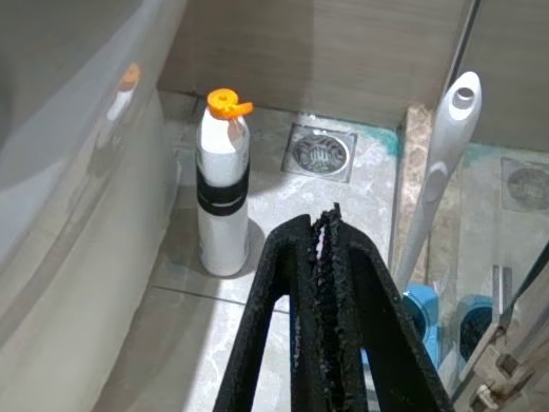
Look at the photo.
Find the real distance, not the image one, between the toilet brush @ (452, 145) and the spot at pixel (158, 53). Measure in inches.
9.6
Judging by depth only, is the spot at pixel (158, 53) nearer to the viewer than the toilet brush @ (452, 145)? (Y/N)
N
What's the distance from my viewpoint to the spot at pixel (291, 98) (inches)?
39.6
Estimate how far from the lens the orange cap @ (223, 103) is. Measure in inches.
25.3
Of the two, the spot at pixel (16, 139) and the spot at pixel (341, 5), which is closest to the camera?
spot at pixel (16, 139)
